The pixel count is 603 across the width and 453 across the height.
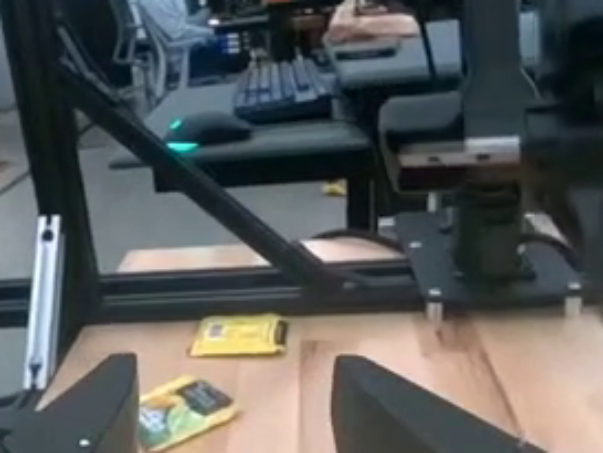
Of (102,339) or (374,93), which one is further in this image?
(374,93)

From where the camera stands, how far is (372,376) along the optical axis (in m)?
0.10

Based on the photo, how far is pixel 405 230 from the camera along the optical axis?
0.74 m

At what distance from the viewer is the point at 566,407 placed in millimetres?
492

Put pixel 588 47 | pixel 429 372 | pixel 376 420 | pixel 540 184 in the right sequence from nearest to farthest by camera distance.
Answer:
1. pixel 376 420
2. pixel 588 47
3. pixel 540 184
4. pixel 429 372

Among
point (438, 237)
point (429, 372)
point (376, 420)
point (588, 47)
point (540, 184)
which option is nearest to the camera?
point (376, 420)

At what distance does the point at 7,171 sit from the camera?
4531 mm

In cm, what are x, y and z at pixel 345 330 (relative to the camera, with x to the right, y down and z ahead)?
(3.4, 8.6, 60.4)

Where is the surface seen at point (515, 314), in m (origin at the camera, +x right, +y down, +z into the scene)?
(0.170, 0.073, 0.617)

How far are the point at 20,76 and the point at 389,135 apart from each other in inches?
14.34

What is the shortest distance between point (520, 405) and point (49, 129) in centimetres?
41.1

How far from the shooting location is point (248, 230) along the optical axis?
0.61 m

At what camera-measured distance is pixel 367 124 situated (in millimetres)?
1011

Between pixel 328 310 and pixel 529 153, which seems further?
pixel 328 310

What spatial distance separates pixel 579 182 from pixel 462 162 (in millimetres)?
54

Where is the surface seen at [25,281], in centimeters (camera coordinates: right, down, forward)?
(-27.8, 5.5, 68.5)

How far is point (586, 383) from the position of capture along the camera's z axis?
519 mm

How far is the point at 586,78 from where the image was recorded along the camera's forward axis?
29.2cm

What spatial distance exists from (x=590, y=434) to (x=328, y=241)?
37.4cm

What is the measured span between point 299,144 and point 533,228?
377 mm

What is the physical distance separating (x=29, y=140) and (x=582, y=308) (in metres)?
0.47

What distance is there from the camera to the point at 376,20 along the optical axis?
1.20 meters

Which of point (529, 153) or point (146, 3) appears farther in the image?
point (146, 3)
